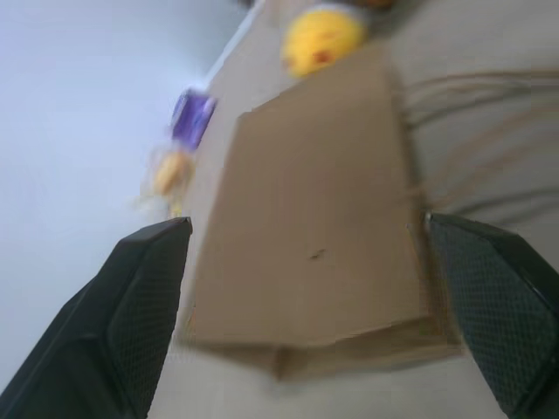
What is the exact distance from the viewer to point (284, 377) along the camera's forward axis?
8.96 inches

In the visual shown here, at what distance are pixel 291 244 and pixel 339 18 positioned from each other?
8.10 inches

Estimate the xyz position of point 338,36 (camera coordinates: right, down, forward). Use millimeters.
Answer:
(49, -143, 285)

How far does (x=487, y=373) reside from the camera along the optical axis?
0.07m

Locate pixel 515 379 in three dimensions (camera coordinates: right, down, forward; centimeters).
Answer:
(4.6, 3.3, 6.6)

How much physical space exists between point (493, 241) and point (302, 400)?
17.3 centimetres

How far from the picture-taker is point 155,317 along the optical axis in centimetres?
7.4

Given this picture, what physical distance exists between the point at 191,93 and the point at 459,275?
2.314 ft

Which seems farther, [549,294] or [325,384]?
[325,384]

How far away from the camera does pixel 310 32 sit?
288 mm

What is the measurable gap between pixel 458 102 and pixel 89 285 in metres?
0.20

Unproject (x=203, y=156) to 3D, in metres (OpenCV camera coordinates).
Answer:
(-0.132, -0.091, 0.606)

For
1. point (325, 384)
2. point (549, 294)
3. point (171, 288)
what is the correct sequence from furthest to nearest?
point (325, 384), point (171, 288), point (549, 294)

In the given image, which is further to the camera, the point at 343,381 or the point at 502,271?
the point at 343,381

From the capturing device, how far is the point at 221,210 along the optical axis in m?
0.26

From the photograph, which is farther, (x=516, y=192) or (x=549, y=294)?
(x=516, y=192)

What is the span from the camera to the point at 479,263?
0.08m

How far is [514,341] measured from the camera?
0.219ft

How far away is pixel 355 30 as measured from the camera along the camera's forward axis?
0.950 feet

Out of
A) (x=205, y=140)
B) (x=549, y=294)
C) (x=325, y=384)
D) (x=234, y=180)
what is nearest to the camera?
(x=549, y=294)

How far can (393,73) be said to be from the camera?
0.823ft

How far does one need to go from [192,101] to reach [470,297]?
0.70 metres

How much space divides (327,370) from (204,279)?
0.09 m
